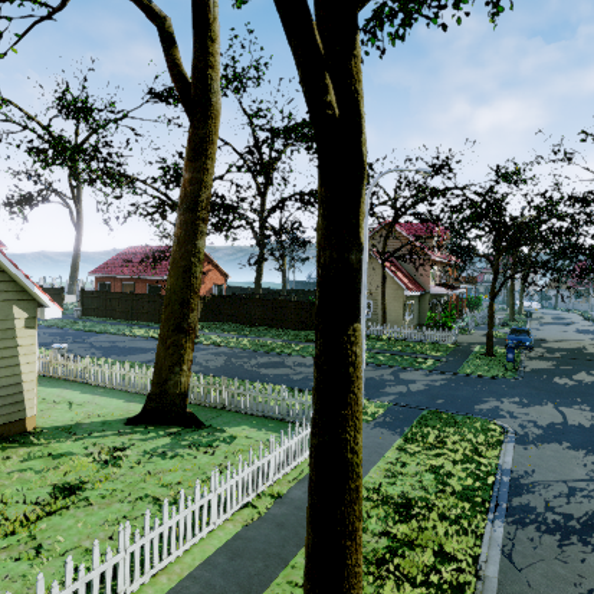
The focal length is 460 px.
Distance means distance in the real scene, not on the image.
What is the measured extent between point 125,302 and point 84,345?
12391mm

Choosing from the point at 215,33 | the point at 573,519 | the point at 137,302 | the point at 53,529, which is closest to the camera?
the point at 53,529

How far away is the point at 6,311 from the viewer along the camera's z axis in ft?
41.2

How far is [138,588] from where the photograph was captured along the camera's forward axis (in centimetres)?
695

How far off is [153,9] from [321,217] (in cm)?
1216

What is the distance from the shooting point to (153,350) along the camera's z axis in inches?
1081

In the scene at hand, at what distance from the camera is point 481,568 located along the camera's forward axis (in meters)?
7.51

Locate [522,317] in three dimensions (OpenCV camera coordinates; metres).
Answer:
(28.96, 2.57, 57.09)

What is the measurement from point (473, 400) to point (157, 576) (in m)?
13.9

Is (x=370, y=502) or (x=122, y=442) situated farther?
(x=122, y=442)

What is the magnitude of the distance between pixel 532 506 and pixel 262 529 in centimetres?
576

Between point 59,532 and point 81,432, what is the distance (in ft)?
17.0

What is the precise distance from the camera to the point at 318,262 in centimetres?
571

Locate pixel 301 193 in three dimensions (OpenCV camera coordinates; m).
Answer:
(0.57, -10.45, 46.32)

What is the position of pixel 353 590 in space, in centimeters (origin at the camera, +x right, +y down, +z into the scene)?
(70, 356, 560)

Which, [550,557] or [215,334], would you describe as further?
[215,334]

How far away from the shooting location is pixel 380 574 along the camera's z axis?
7.31 meters

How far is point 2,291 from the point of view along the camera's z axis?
12455 mm

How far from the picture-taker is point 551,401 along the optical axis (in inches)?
699

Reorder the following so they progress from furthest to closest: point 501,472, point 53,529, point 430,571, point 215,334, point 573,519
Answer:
point 215,334 > point 501,472 > point 573,519 > point 53,529 > point 430,571

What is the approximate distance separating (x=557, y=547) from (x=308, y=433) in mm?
5818

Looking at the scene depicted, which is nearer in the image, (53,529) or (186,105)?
(53,529)

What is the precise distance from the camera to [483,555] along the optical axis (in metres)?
7.86
